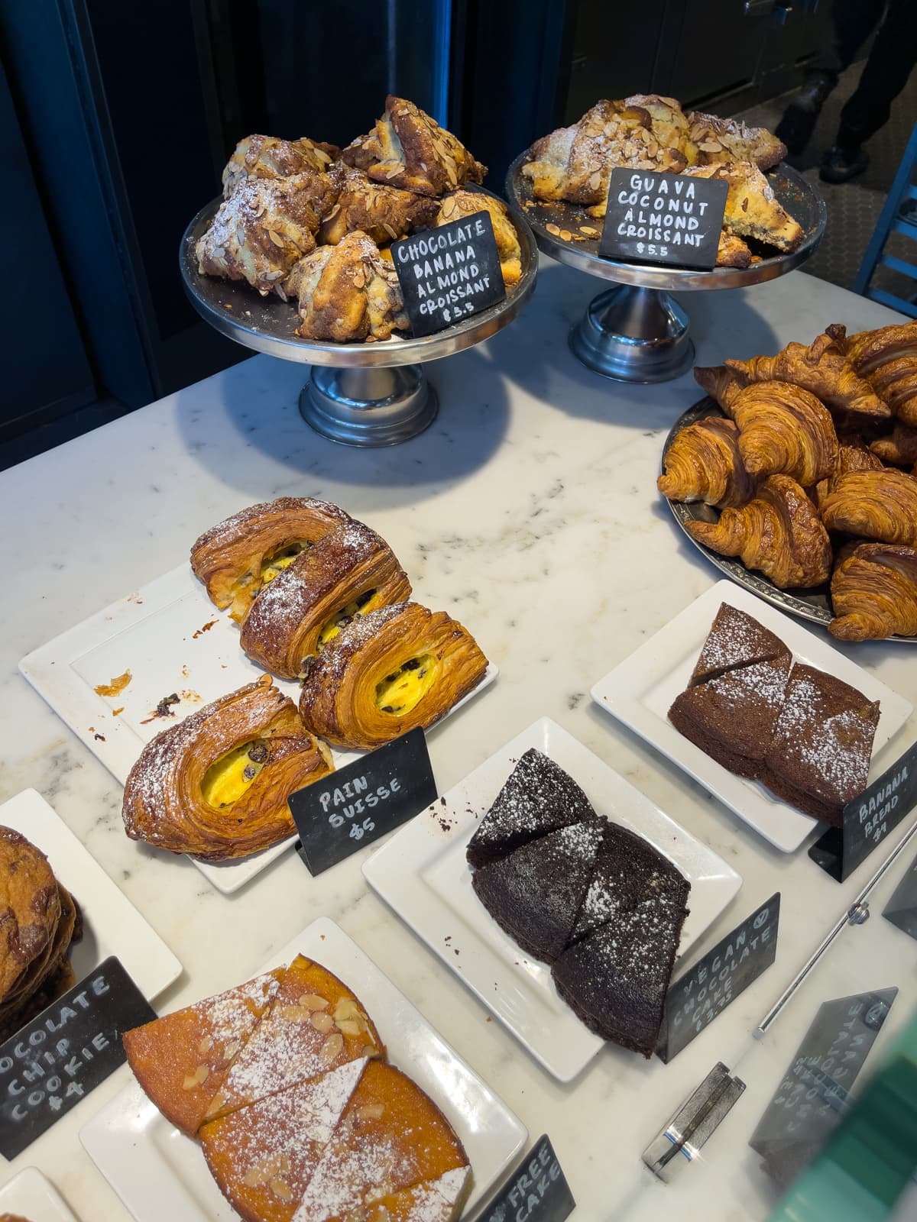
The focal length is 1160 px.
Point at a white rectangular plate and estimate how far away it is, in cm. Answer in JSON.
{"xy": [156, 667], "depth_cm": 89.3}
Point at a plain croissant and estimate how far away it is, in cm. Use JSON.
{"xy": [773, 535], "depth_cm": 94.7}
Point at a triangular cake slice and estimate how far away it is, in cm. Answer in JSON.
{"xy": [299, 1038], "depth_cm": 68.4}
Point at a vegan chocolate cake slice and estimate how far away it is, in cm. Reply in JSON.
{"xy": [625, 971], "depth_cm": 71.2}
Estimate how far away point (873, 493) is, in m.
0.946
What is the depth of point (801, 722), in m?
0.837
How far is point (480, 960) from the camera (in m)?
0.746
